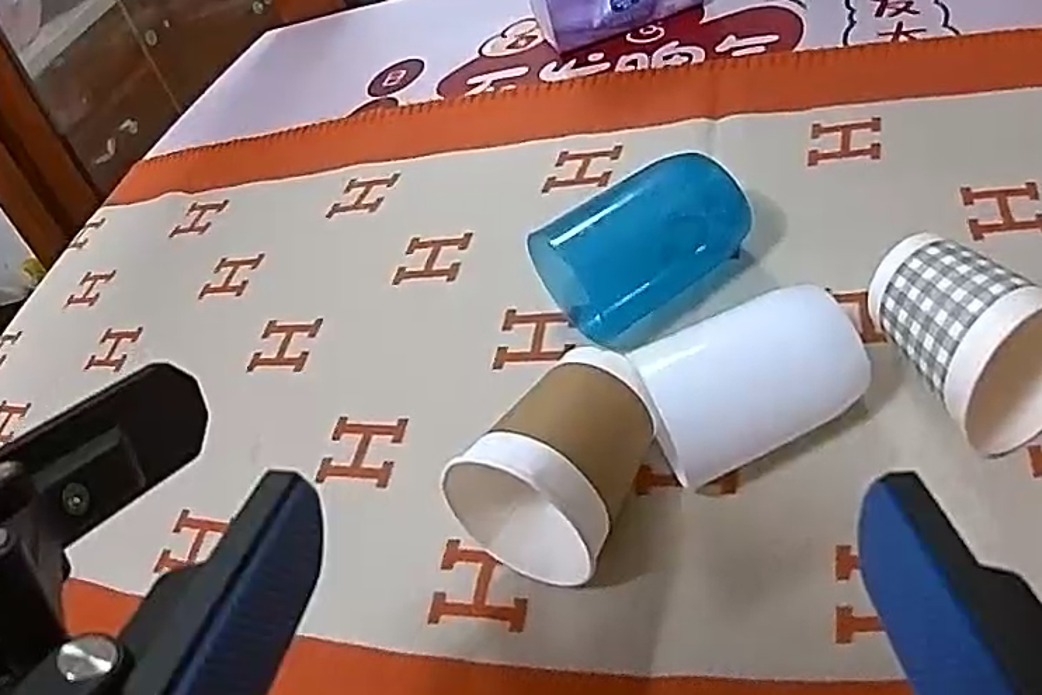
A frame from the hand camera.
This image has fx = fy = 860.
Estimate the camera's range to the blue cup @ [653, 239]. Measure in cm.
about 42.2 centimetres
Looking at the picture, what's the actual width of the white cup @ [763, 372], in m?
about 0.060 metres
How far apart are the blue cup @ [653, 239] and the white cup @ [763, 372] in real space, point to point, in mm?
about 108 millimetres
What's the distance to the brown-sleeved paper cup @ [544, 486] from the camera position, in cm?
about 30.6 centimetres
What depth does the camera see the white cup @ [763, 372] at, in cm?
about 33.8 centimetres
